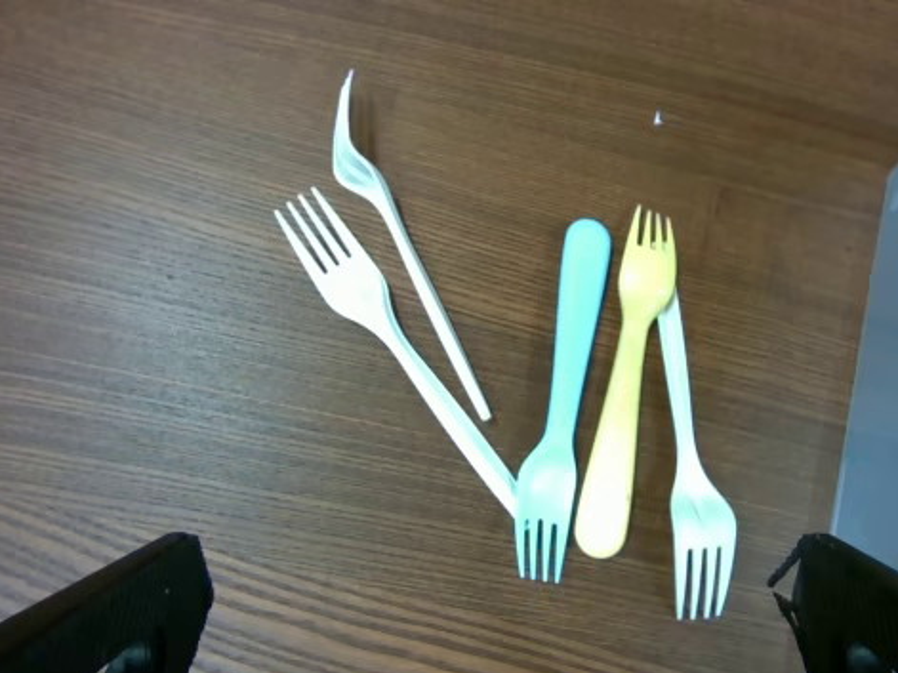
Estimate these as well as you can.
<question>If this photo were cut into a left photo and a right photo, which one, left or right, would the white fork at (704, 517) mostly be missing from?</question>
<answer>Left</answer>
<question>For someone facing the lens head-on, which arm, right or left, would have to reach across their body to touch the white fork at (704, 517)?</question>
<answer>Right</answer>
